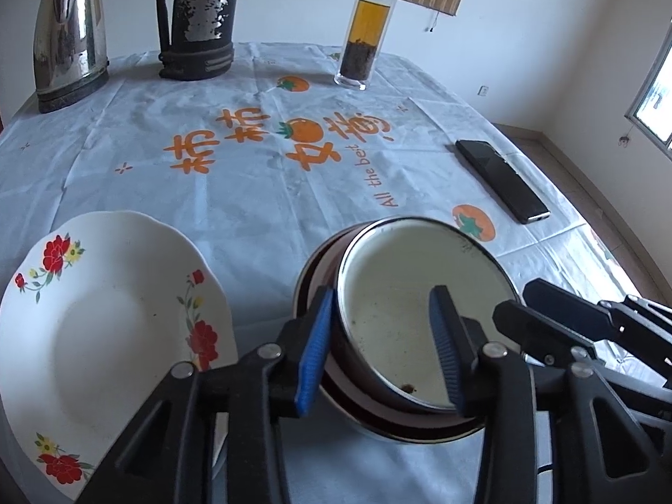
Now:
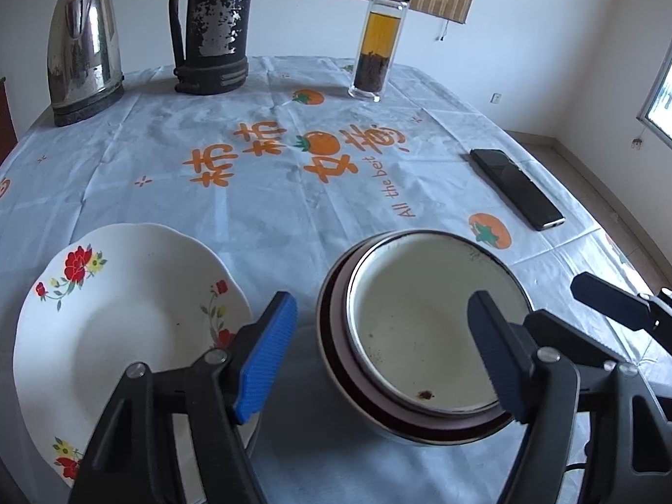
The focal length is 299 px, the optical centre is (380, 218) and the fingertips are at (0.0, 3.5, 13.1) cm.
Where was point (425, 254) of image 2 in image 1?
[416, 241]
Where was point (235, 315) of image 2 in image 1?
[212, 306]
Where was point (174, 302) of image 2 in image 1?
[150, 292]
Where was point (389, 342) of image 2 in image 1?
[372, 331]
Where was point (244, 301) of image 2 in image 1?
[221, 291]
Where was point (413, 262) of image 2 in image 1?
[402, 249]
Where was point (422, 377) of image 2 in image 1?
[404, 370]
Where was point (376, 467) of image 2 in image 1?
[356, 463]
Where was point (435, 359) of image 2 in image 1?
[417, 351]
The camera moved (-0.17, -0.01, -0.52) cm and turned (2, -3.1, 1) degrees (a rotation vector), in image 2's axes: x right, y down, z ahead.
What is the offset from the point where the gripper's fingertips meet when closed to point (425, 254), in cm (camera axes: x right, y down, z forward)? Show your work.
Match in image 1: (416, 241)
Lens distortion: small
With the camera's turn undone = (416, 241) rotated by (-2, 3.1, -1) degrees = (433, 251)
Disparity in x = 433 - 425 = 8 px, too small to triangulate
Depth ≈ 18.1 cm
Right of the camera = (x - centre x) * depth / focal length = (425 - 380) * 18.1 / 299 = 2.7 cm
Down from the camera = (y - centre y) * depth / focal length = (254 - 218) * 18.1 / 299 = 2.2 cm
From the fingertips = (right, down, depth) - fingertips = (2.7, 2.2, 18.1) - (0.0, 3.5, 13.1) = (2.7, -1.3, 5.0) cm
Between the fingers? no
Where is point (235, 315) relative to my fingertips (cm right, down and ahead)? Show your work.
Match in image 1: (212, 306)
Lens distortion: too large to triangulate
Depth ≈ 13.7 cm
Right of the camera ≈ -7.5 cm
Down from the camera ≈ 5.0 cm
From the fingertips = (right, down, depth) - fingertips = (-7.5, 5.0, 13.7) - (0.0, 3.5, 13.1) = (-7.5, 1.5, 0.6) cm
Between the fingers? no
